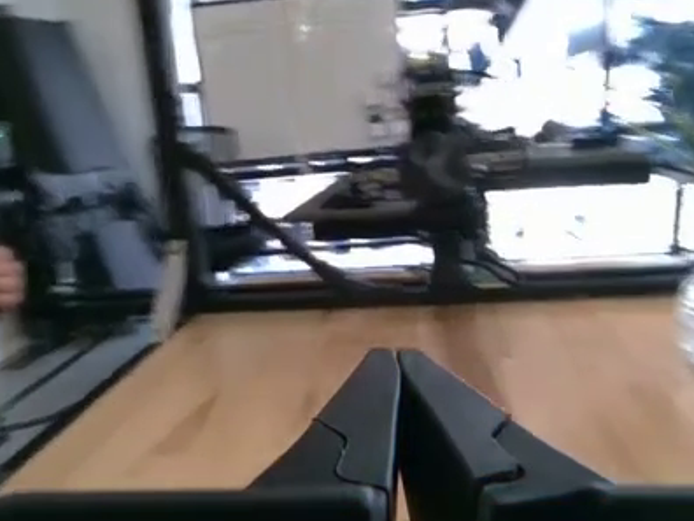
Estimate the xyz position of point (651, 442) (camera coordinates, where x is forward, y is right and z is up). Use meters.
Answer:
(0.424, 0.229, -0.138)

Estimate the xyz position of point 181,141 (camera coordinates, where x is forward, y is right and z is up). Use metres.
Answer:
(0.751, -0.218, 0.156)

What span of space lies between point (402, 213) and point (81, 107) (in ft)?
8.120

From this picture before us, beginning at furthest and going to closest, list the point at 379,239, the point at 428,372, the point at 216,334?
the point at 379,239 → the point at 216,334 → the point at 428,372

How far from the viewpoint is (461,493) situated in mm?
63

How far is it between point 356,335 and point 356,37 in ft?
8.015

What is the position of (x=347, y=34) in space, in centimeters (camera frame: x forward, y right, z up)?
(281.7, 0.4, 110.7)

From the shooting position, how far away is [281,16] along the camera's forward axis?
280.5 cm

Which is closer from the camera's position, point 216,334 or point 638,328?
point 638,328

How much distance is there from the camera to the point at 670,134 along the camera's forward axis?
0.460 meters

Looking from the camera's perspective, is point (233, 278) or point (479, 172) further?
point (233, 278)

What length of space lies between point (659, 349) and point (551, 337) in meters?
0.107

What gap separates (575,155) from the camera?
3.607 feet

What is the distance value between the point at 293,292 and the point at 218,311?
11.1 centimetres

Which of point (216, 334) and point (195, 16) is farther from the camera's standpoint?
point (195, 16)

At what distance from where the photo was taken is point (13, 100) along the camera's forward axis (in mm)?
2684

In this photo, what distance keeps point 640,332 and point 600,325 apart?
1.72 inches

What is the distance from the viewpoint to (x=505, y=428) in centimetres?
7.2

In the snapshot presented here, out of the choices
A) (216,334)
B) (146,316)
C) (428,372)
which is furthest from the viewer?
(146,316)

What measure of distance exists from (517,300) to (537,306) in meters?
0.028

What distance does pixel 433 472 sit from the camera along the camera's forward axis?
0.075 metres

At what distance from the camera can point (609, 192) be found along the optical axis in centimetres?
110.0

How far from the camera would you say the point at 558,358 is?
0.576 metres
